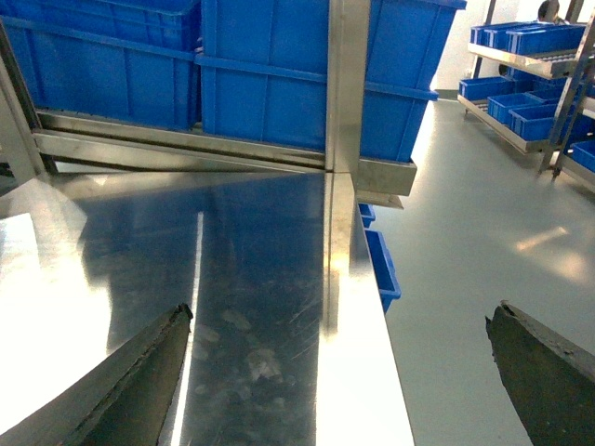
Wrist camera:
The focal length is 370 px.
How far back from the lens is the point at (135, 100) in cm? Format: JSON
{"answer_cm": 81.7}
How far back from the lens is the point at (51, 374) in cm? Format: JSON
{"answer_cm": 32.9}
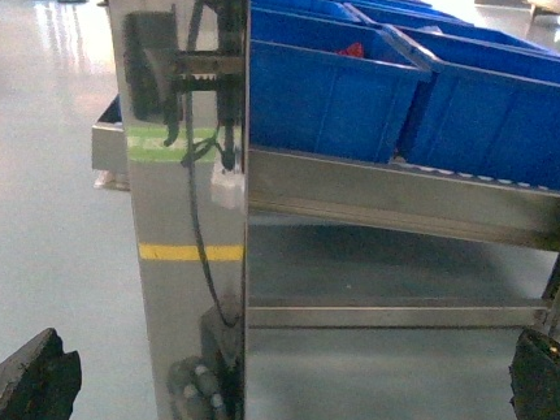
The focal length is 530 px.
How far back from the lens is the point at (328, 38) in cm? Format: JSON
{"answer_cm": 111.4}
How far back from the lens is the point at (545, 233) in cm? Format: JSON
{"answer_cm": 93.5}
